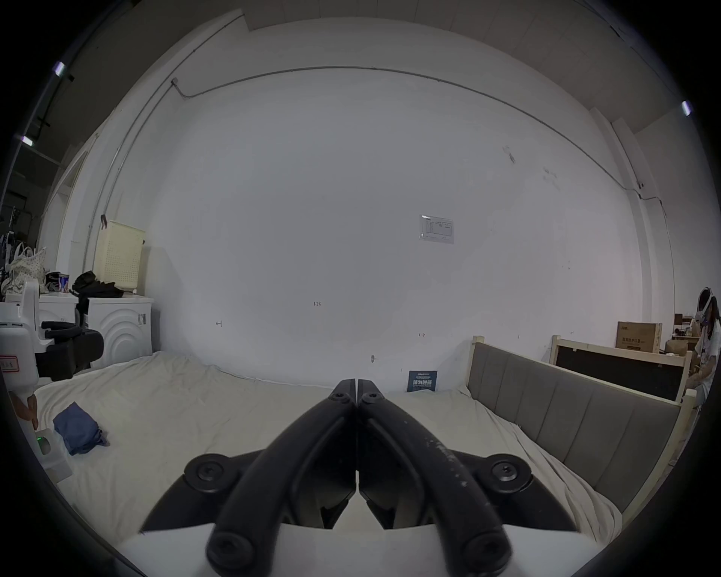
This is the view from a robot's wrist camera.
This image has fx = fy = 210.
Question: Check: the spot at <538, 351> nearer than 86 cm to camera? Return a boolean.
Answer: False

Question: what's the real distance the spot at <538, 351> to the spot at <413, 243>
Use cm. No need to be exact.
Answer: About 124 cm

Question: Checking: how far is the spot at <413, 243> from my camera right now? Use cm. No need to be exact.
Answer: About 120 cm

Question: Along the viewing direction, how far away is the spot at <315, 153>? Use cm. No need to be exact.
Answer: About 121 cm

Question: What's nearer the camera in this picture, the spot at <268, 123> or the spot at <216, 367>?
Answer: The spot at <216, 367>

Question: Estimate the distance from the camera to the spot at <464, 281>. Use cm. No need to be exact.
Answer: About 119 cm

